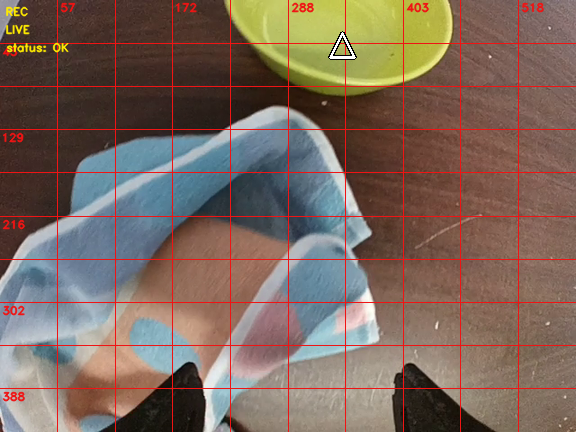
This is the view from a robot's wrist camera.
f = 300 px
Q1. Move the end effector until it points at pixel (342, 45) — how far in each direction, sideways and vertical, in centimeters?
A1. Go 2.5 centimetres to the right and 11.9 centimetres up.

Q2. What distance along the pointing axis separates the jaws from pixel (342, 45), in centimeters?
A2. It's 12.4 centimetres.

